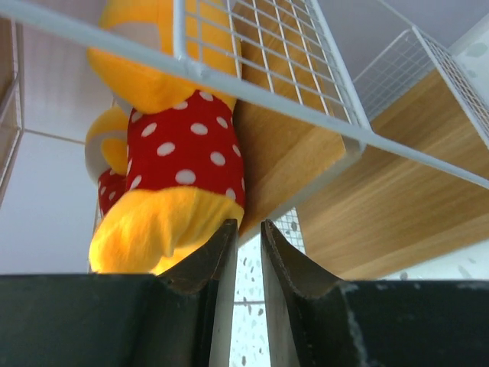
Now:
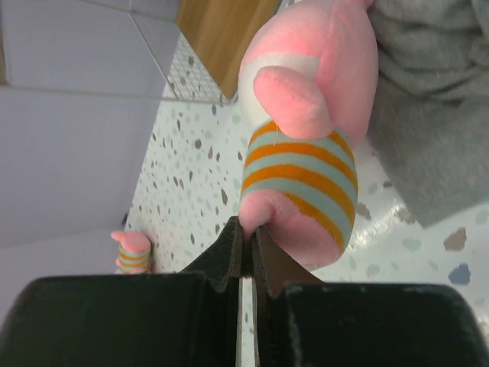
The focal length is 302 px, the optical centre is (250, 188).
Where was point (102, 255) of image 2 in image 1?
hidden
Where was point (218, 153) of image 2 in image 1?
hidden
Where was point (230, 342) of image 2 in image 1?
on the gripper
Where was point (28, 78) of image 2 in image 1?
hidden
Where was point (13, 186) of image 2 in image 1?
hidden
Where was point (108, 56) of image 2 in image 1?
hidden
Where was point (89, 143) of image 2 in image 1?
hidden
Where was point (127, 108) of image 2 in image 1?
hidden
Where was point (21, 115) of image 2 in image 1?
hidden
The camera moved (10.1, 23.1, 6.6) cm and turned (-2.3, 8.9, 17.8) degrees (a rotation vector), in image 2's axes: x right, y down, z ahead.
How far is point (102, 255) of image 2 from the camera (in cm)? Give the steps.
In image 1: hidden, so can't triangulate
Depth ≈ 82.3 cm
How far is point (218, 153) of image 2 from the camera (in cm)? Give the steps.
In image 1: hidden, so can't triangulate
Depth ≈ 44.4 cm
